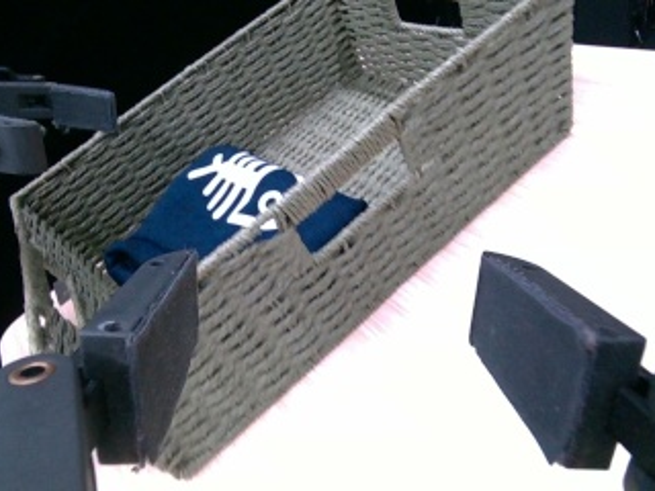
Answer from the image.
By my estimate, the spot at 117,236 is 44 centimetres from the camera.
A straight line from the spot at 66,236 to the spot at 215,109 would be 19 centimetres long.
The spot at 494,236 lies at a distance from the spot at 281,459 of about 20 centimetres.
The distance from the spot at 195,97 to the spot at 117,236 is 16 centimetres.
Out of the spot at 494,236 and the spot at 195,97, the one further from the camera is the spot at 195,97.
Relative to the camera, the spot at 281,459 sits at a depth of 27 centimetres.
Looking through the camera, the spot at 336,101 is about 51 centimetres away.
The spot at 66,236 sits 41 centimetres from the camera.
